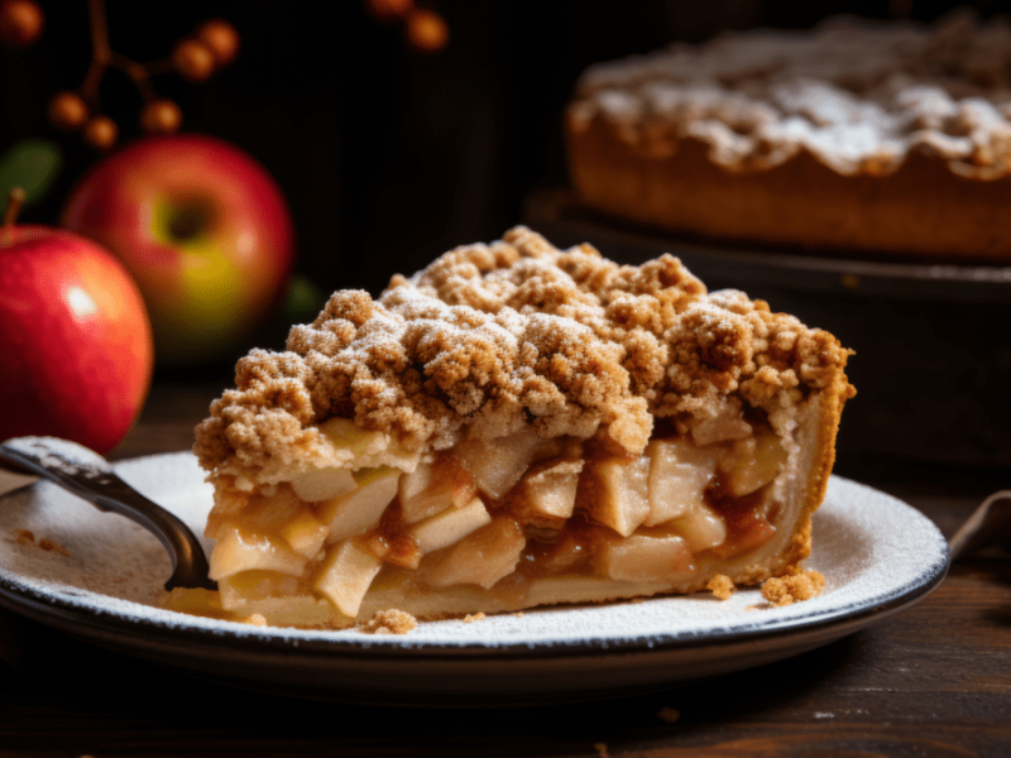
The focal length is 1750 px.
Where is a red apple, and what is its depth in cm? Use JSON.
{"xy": [191, 239], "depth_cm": 53.2}
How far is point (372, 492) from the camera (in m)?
0.324
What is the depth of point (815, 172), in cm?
44.8
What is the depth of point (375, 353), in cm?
32.5
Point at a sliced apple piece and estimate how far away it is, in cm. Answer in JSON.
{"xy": [504, 459], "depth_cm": 33.2}
